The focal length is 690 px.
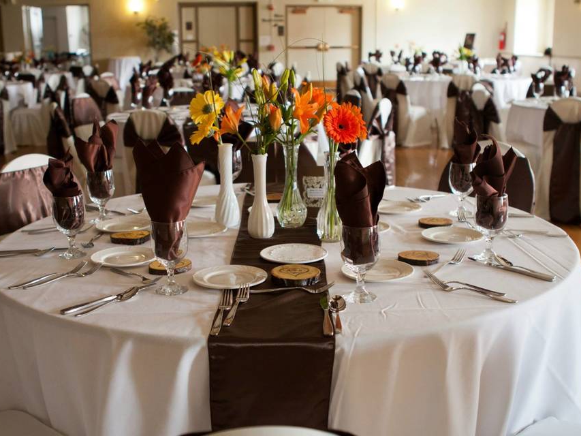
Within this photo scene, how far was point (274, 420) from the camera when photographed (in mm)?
1449

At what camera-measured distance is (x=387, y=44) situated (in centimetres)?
1852

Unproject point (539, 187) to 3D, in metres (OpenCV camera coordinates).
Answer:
(1.98, -0.24, 5.50)

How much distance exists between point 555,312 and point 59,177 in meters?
1.37

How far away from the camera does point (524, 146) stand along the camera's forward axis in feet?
19.8

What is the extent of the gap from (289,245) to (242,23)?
1739cm

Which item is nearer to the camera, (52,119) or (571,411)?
(571,411)

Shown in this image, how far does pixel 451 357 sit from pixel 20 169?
6.69 feet

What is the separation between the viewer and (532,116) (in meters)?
5.96

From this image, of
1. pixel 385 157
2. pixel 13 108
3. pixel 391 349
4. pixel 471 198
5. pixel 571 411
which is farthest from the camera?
pixel 13 108

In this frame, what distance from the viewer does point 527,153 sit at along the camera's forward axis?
5888 mm

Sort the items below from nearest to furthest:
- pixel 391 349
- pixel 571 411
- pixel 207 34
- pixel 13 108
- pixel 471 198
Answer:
pixel 391 349 → pixel 571 411 → pixel 471 198 → pixel 13 108 → pixel 207 34

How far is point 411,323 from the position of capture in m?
1.46

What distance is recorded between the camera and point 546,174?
17.7 feet

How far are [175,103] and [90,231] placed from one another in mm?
5659

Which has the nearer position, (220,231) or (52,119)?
(220,231)

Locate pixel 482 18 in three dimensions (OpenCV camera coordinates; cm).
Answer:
(512, -531, 1837)

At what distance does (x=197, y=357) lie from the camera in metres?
1.41

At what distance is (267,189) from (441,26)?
16961 millimetres

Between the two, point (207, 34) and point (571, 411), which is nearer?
point (571, 411)

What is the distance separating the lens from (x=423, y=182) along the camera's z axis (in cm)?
712

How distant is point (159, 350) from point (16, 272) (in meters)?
0.63

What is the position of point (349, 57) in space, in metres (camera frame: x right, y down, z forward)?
(1.61, -4.36, 18.72)
